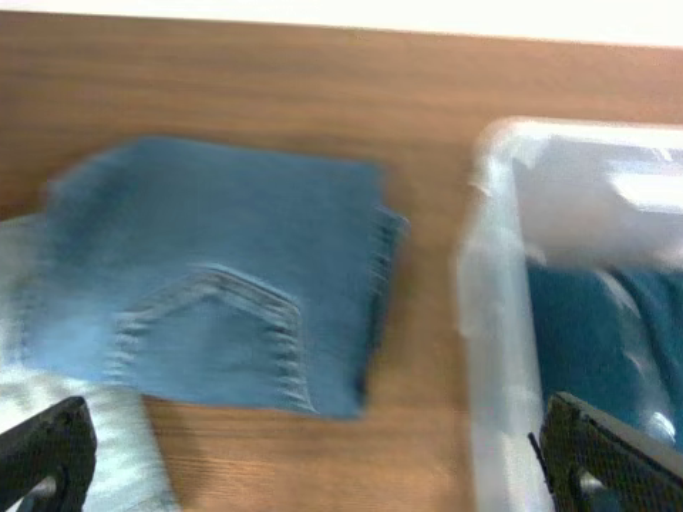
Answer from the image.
Query: How far does point <421, 127> lie from the point of view of this shot?
A: 1.30 meters
B: 0.45 meters
C: 0.76 meters
D: 2.23 meters
Result: B
Query: farther from camera: point <96, 383> or point <242, 187>?
A: point <242, 187>
B: point <96, 383>
Result: A
Query: Is point <50, 397> out past 0.1 meters from the camera?
A: No
B: Yes
Result: B
Query: What's the distance to point <285, 241> from the camera position?
A: 1.49 meters
B: 0.15 meters
C: 0.69 meters
D: 0.32 meters
Result: D
